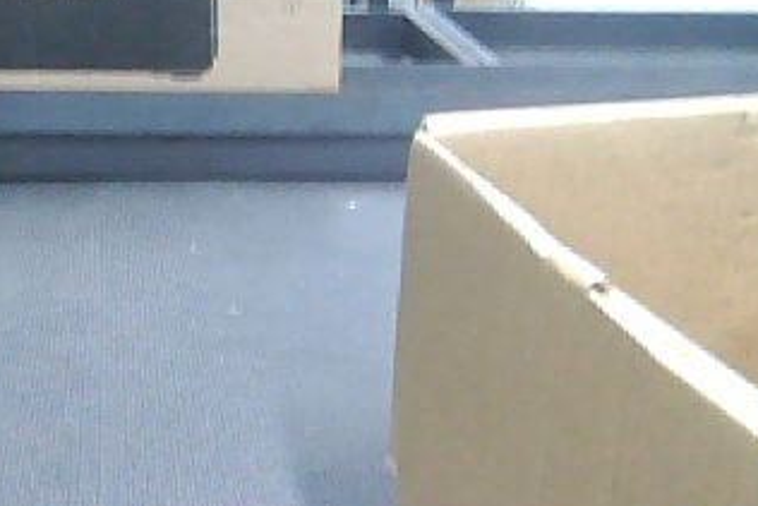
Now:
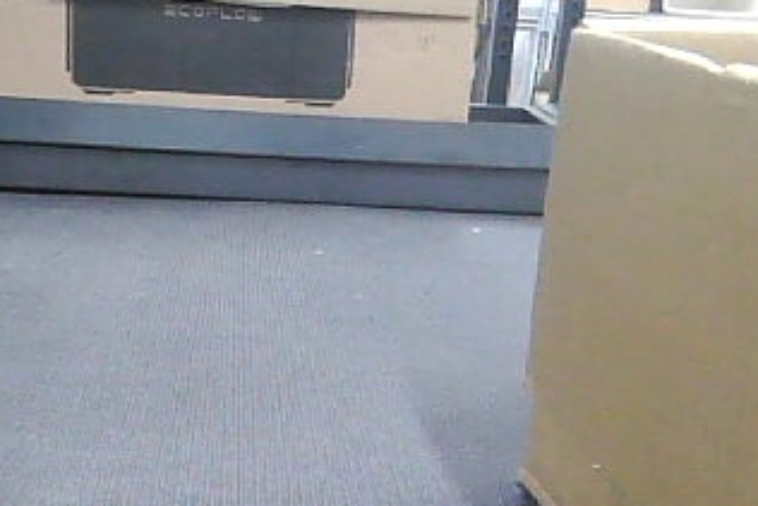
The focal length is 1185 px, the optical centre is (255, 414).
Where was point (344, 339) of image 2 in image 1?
[218, 371]
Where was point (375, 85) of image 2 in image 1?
[242, 52]
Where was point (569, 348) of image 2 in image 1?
[425, 451]
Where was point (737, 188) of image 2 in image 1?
[562, 378]
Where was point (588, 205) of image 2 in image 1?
[435, 324]
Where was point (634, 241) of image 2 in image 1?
[476, 379]
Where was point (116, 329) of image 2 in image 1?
out of view
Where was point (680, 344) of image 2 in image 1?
[520, 497]
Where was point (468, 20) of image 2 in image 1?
out of view
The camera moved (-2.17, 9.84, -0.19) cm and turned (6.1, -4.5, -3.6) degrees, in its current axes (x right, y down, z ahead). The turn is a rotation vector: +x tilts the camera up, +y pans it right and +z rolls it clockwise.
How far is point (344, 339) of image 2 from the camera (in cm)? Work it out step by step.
Same point in image 1: (218, 371)
Lens distortion: small
Corrected for the turn = (218, 371) rotated by (-6.1, 4.5, 3.6) degrees = (310, 498)
Shift in y = 498 − 339 = 159 px
Pixels from centre = 498 − 414 = 84 px
Depth = (focal length × move down − pixels from centre × move ahead) ÷ shift = (1185 × 9.84 − 84 × (-0.19)) ÷ 159 = (11660.4 − (-15.96)) ÷ 159 = 11676.36 ÷ 159 = 73.4 cm
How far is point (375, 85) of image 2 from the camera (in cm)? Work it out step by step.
Same point in image 1: (242, 52)
Lens distortion: small
Corrected for the turn = (242, 52) rotated by (-6.1, 4.5, 3.6) degrees = (353, 188)
Shift in y = 188 − 85 = 103 px
Pixels from centre = 188 − 414 = -226 px
Depth = (focal length × move down − pixels from centre × move ahead) ÷ shift = (1185 × 9.84 − (-226) × (-0.19)) ÷ 103 = (11660.4 − 42.94) ÷ 103 = 11617.46 ÷ 103 = 112.8 cm
